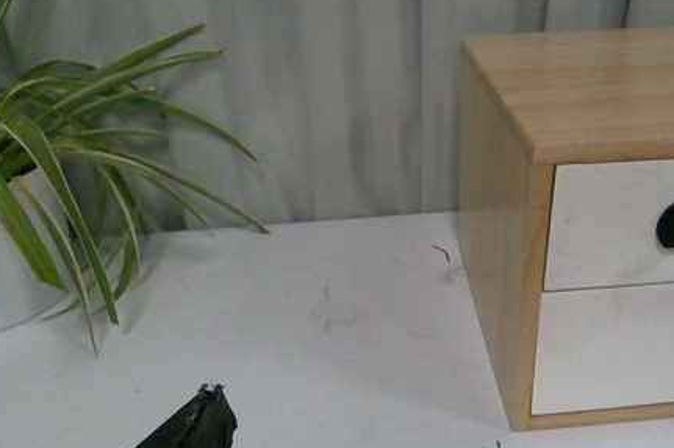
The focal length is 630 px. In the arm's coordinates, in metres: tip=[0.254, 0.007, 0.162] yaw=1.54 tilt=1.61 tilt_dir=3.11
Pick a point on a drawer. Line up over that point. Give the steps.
Drawer: pixel (612, 219)
Where the gripper would land: below the picture
Offset right in the picture: about 0.109 m
Offset up in the picture: about 0.236 m
Picture right, in the arm's axes = (cos(yaw), sin(yaw)) = (cos(1.54), sin(1.54)) = (0.031, 1.000)
Picture up, in the arm's axes = (-sin(yaw), cos(yaw)) = (-1.000, 0.031)
Move = offset right * picture right + offset up * picture up = 0.109 * (0.031, 1.000) + 0.236 * (-1.000, 0.031) = (-0.233, 0.116) m
Goal = tip + move = (0.254, 0.007) + (-0.233, 0.116) = (0.021, 0.123) m
Length of the move = sqrt((-0.233)^2 + 0.116^2) = 0.260 m
Already lined up (within 0.02 m)? 0.260 >= 0.02, so no
